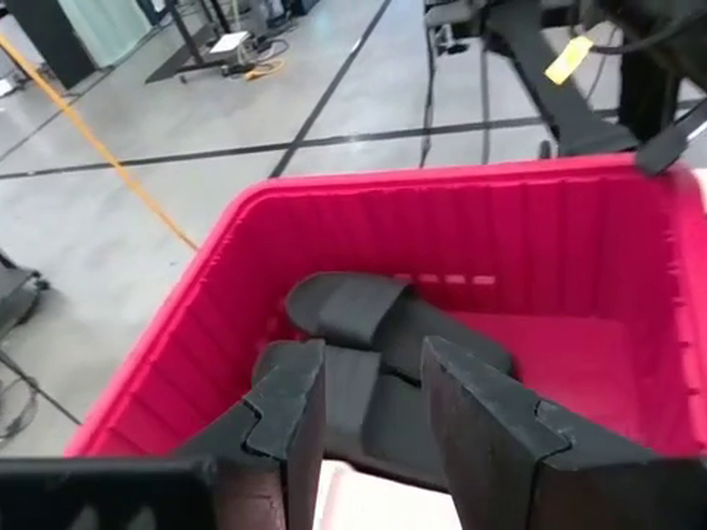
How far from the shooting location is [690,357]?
293 mm

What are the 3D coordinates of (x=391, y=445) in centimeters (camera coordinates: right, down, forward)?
(3.2, 16.0, 42.2)

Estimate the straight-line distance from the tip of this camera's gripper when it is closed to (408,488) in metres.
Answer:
0.376

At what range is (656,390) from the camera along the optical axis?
0.379 m

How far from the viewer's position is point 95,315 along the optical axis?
2184mm

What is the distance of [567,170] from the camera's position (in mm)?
429

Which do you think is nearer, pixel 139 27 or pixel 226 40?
pixel 226 40

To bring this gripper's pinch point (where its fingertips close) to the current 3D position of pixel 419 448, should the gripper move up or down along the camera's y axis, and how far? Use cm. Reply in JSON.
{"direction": "down", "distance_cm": 14.3}

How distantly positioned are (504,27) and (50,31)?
17.828ft

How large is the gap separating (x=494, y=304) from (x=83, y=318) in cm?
219.9

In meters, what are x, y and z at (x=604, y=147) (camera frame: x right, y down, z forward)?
(0.263, -0.123, 0.516)

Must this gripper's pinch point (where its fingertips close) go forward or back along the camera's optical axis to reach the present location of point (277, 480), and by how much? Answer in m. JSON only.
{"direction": "back", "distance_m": 0.051}

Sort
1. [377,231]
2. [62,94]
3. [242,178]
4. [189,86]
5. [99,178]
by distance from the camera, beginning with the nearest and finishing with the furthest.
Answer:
[377,231] < [242,178] < [99,178] < [189,86] < [62,94]

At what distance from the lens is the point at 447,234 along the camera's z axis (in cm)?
50.7

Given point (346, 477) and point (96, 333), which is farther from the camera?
point (96, 333)

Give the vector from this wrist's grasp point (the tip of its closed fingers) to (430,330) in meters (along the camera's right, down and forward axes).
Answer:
(0.078, 0.050, 0.409)

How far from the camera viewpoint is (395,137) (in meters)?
2.512

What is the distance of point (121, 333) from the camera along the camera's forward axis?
2038 millimetres

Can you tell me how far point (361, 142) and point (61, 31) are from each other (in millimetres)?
3960

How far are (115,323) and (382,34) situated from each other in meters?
2.722

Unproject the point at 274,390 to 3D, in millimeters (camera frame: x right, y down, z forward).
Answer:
(-13, 20, 76)

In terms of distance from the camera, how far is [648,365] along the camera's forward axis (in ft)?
1.336

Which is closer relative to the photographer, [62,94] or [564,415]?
[564,415]

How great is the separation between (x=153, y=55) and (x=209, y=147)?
2.615 meters

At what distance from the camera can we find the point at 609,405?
0.463 meters

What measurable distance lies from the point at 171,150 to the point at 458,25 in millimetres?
2725

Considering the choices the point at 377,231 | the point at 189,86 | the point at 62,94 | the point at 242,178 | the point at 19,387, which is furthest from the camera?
the point at 62,94
